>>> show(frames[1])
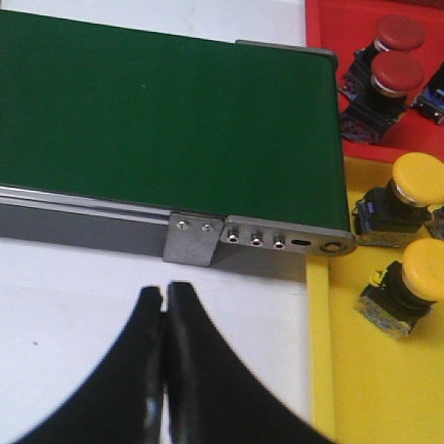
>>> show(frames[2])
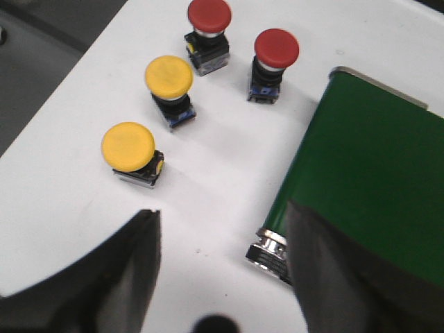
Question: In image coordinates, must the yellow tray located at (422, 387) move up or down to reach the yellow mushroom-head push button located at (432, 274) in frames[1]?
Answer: Up.

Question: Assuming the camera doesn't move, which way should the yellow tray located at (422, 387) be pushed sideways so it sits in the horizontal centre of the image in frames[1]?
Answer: Left.

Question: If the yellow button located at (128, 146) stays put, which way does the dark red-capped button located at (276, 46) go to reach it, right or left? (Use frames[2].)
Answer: Left.

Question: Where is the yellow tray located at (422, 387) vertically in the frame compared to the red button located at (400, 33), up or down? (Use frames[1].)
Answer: Down.

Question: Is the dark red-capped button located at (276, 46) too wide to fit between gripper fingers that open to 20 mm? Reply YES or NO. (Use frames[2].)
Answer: YES.

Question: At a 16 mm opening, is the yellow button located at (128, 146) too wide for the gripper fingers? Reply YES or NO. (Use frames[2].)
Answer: YES.

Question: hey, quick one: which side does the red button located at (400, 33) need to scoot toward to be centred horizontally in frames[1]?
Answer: Left.

